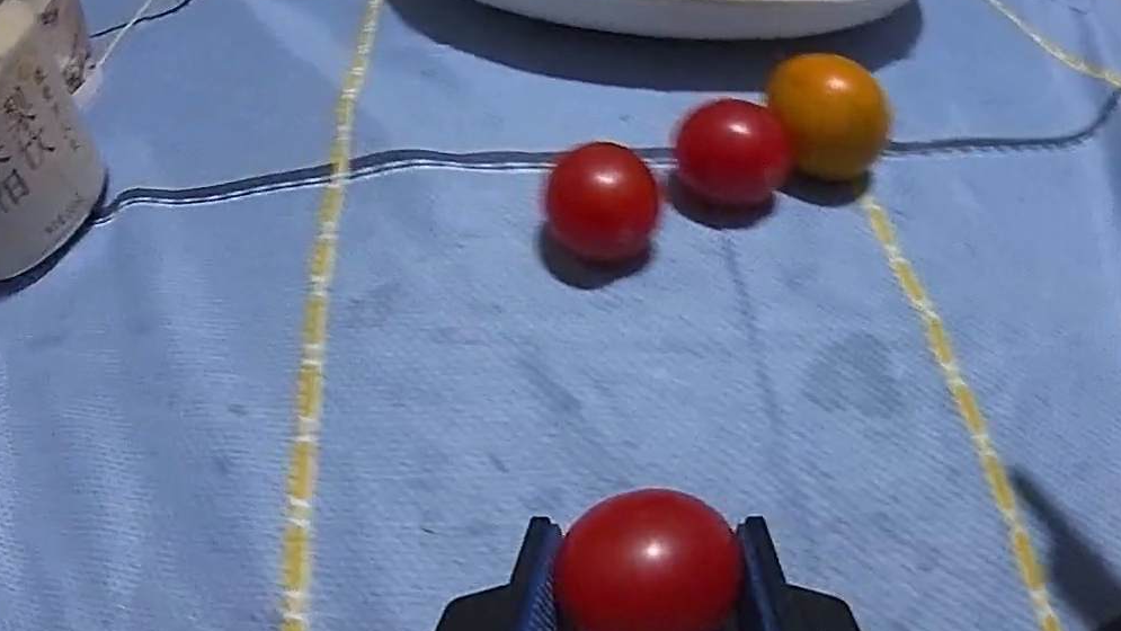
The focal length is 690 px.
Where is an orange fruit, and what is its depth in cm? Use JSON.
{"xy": [827, 115], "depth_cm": 17.6}
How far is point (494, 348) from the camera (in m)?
0.16
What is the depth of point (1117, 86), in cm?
22.8
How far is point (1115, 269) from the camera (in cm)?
19.1
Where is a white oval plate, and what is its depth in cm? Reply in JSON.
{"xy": [656, 17], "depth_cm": 20.7}
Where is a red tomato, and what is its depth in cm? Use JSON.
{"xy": [650, 571], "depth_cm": 10.1}
